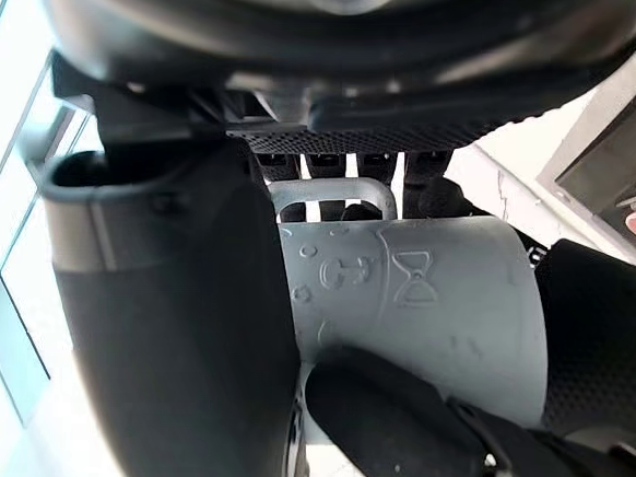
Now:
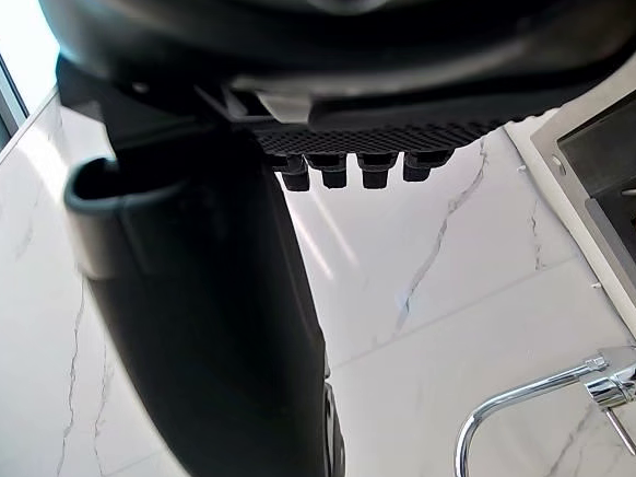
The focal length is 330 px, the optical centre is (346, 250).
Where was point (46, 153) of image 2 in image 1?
hidden
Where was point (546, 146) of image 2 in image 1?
[549, 184]
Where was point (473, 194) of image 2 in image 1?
hidden
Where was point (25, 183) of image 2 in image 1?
hidden
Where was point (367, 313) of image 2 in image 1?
hidden
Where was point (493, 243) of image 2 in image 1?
hidden
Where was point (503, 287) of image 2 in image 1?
hidden
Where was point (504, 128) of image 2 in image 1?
[514, 175]
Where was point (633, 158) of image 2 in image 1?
[614, 180]
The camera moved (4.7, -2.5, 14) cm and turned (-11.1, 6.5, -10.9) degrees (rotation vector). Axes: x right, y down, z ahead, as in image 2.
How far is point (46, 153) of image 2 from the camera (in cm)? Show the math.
In image 1: hidden, so can't triangulate
Depth ≈ 60.7 cm
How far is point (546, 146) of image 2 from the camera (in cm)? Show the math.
In image 1: (549, 184)
Lens distortion: small
Corrected for the turn = (549, 184) rotated by (11.1, -6.5, 10.9) degrees = (523, 157)
Parallax in x = 523 - 546 = -23 px
Pixels from centre = 523 - 346 = 177 px
Depth = (focal length · move right - pixels from centre · move ahead) / parallax = (330 · 4.7 - 177 · 14) / (-23) = (1551 - 2478) / (-23) = -927 / (-23) = 40.3 cm
